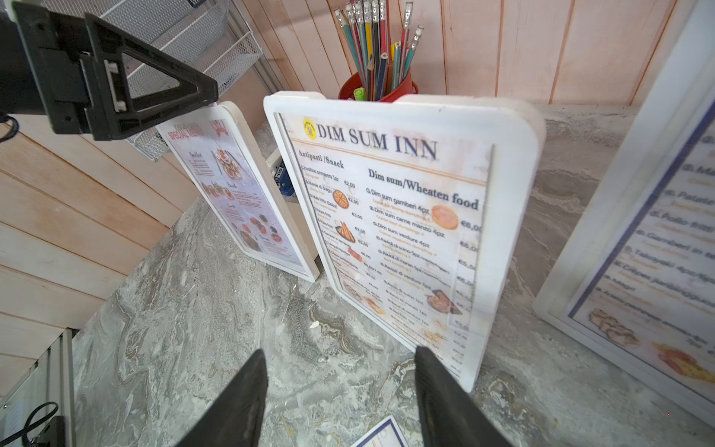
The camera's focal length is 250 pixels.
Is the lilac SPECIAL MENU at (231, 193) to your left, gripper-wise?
yes

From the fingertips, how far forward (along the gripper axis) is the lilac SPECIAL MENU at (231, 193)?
about 8.6 in

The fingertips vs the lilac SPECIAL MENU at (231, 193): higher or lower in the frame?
lower

